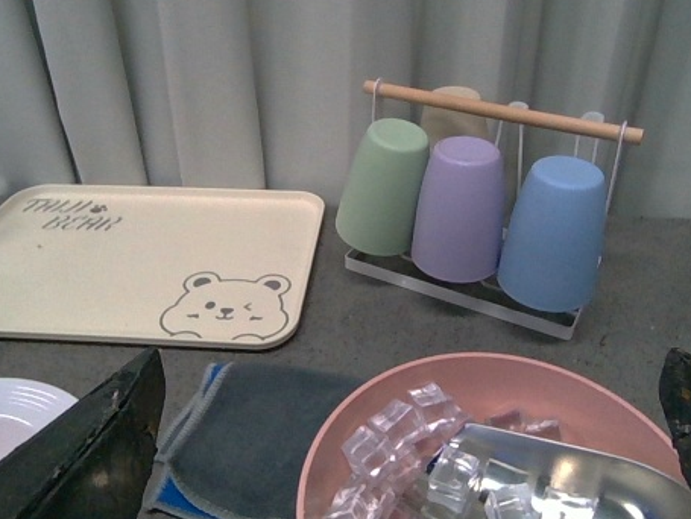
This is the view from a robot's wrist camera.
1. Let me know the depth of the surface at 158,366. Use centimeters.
It's roughly 10.0 cm from the lens.
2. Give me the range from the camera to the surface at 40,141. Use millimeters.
It's 715 mm away.
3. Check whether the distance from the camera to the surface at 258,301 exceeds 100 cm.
No.
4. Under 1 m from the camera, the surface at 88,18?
Yes.
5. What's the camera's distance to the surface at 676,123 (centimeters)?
Roughly 66.9 cm from the viewpoint.
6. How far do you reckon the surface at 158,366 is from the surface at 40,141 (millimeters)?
About 717 mm.
